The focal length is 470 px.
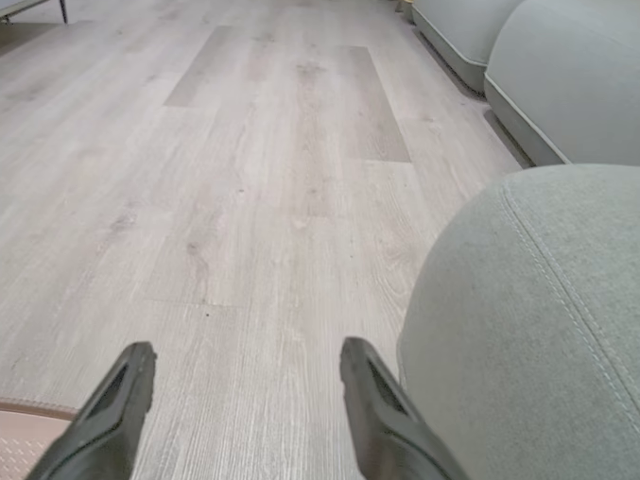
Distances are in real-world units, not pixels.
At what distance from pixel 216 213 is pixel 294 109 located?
2.326 ft

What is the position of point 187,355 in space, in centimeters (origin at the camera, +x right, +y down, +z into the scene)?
(-19.6, 17.4, 67.4)

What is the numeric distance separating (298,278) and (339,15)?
2550 millimetres

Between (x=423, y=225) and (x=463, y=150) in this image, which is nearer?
(x=423, y=225)

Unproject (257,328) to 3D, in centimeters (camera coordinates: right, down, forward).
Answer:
(-9.9, 14.3, 74.2)

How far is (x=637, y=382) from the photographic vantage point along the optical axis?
0.260 meters

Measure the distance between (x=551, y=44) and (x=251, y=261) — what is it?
0.918 meters

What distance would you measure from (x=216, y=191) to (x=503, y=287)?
83.0cm

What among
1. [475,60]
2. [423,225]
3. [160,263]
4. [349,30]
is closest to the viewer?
[160,263]

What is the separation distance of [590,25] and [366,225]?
66.4 centimetres

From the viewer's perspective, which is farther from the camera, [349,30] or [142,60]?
[349,30]

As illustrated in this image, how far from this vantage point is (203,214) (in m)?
1.008

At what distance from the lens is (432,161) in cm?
134.4

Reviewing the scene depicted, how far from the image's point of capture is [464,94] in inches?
72.38

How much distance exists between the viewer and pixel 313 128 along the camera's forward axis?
147.4 centimetres

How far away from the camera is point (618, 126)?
0.948 m

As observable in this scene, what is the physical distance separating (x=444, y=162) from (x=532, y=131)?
20.9cm

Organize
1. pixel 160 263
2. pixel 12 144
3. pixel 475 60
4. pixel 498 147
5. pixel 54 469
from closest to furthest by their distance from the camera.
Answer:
pixel 54 469 → pixel 160 263 → pixel 12 144 → pixel 498 147 → pixel 475 60

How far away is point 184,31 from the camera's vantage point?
2.434m

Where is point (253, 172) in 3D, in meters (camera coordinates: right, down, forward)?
(-0.168, -0.168, 1.197)

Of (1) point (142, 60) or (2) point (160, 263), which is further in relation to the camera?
(1) point (142, 60)

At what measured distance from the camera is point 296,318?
0.772 m

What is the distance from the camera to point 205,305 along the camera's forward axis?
2.522ft
